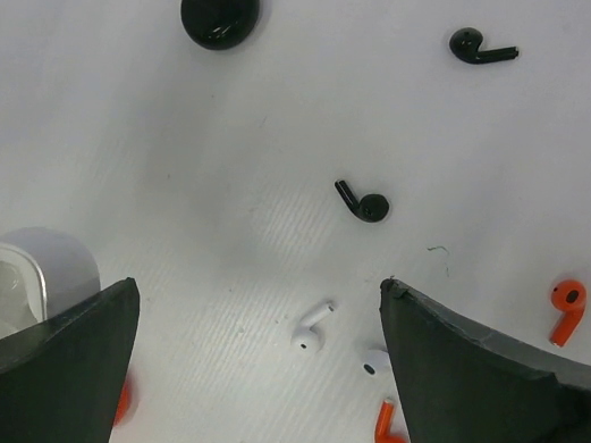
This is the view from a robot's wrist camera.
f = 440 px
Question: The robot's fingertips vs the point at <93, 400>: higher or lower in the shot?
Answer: higher

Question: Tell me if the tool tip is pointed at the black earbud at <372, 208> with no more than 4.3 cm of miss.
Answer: no

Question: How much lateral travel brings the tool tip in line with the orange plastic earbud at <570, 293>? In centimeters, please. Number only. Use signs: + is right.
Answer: 14.2

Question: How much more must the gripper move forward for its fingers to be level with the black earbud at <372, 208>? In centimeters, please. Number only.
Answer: 7.8

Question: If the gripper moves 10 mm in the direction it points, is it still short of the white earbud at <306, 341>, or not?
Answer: yes

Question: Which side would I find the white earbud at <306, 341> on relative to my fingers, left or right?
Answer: right

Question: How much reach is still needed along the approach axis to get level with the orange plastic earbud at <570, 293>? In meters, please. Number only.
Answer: 0.024

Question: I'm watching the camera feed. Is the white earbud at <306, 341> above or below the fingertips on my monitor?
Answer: below

